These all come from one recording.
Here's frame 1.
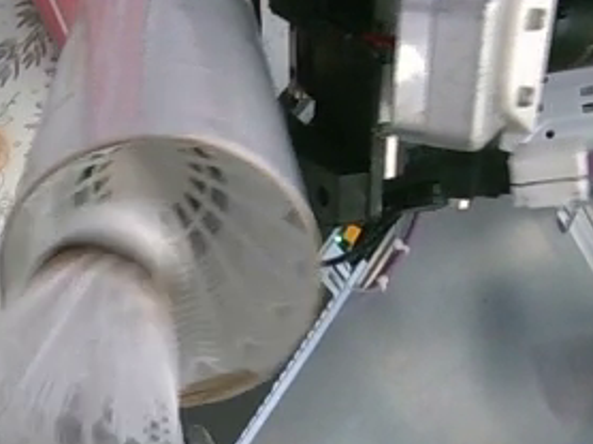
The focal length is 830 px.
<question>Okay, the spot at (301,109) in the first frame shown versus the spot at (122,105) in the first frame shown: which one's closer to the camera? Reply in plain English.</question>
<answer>The spot at (122,105) in the first frame shown, it seems.</answer>
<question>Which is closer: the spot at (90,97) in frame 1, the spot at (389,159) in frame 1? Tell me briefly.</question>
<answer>the spot at (90,97) in frame 1</answer>
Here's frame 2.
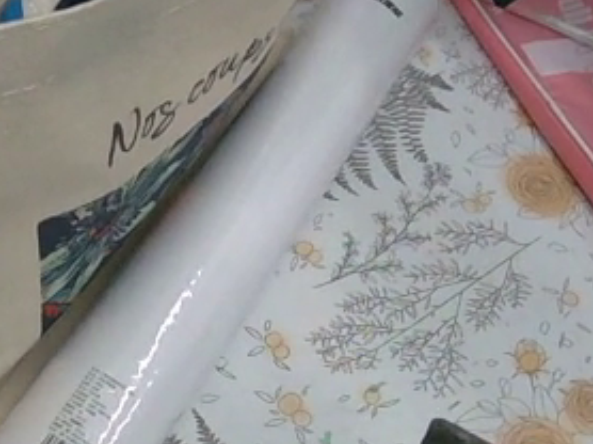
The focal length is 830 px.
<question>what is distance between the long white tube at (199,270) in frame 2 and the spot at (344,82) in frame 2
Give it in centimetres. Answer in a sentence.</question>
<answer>They're about 14 cm apart.</answer>
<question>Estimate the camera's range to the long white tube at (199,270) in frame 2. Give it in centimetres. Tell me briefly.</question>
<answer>39 cm from the camera.</answer>
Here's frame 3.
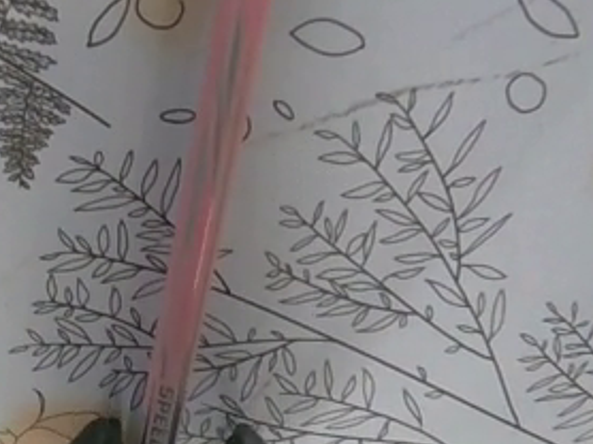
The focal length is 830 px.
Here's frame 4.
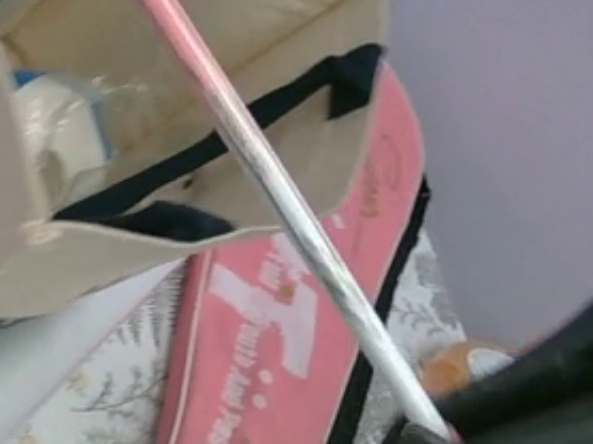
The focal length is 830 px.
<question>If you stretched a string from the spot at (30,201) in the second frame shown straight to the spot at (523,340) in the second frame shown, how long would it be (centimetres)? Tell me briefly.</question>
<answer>Around 29 cm.</answer>
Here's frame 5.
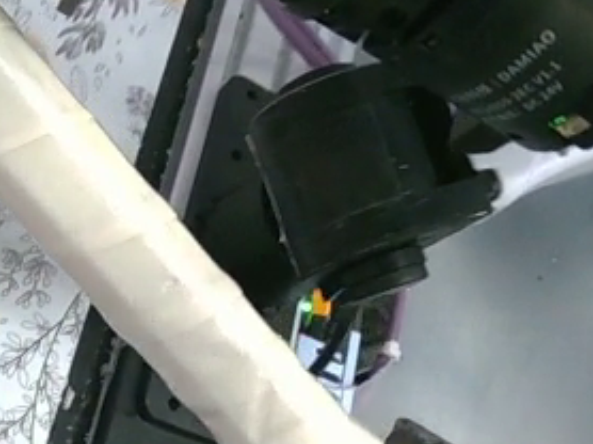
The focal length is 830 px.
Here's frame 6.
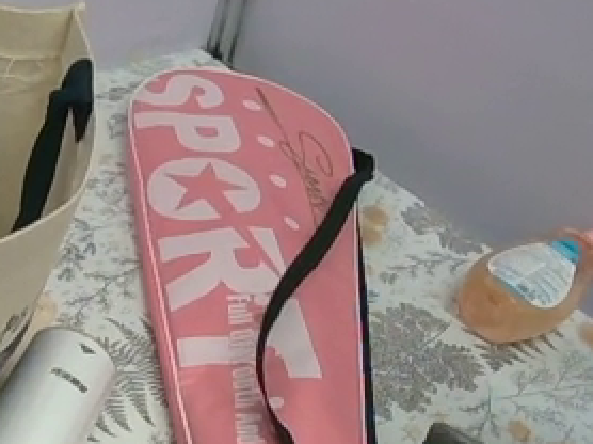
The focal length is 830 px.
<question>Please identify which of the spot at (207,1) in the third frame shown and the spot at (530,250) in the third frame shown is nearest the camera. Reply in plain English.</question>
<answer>The spot at (207,1) in the third frame shown, by the look of it.</answer>
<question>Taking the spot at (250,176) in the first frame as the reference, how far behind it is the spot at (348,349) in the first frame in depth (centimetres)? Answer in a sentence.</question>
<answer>The spot at (348,349) in the first frame is farther by 49 cm.</answer>
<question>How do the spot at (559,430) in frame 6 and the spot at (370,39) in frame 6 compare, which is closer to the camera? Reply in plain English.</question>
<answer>The spot at (559,430) in frame 6, by the look of it.</answer>
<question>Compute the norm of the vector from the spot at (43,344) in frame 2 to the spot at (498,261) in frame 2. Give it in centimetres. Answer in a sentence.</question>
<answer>They're about 26 cm apart.</answer>
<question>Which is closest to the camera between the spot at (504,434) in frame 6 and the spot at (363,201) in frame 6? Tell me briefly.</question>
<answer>Going with the spot at (504,434) in frame 6.</answer>
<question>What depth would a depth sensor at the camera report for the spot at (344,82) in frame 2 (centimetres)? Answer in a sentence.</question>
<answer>It's about 47 cm away.</answer>
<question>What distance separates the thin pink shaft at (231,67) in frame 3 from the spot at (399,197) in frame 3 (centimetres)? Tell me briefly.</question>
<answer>Looks like 3 cm.</answer>
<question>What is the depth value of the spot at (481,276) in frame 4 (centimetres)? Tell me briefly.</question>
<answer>99 cm, roughly.</answer>
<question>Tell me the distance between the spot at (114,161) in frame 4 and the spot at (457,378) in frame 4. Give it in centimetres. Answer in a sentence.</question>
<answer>I get 45 cm.</answer>
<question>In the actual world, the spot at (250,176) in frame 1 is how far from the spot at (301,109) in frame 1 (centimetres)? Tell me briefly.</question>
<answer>16 cm or so.</answer>
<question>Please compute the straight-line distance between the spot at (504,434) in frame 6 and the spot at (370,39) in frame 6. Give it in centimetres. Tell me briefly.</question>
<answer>Close to 49 cm.</answer>
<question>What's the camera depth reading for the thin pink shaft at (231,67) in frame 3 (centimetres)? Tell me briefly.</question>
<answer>12 cm, roughly.</answer>
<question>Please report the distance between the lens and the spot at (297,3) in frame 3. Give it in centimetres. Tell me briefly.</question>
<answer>12 cm.</answer>
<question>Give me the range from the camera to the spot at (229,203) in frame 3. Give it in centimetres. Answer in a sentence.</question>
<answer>The spot at (229,203) in frame 3 sits about 13 cm away.</answer>
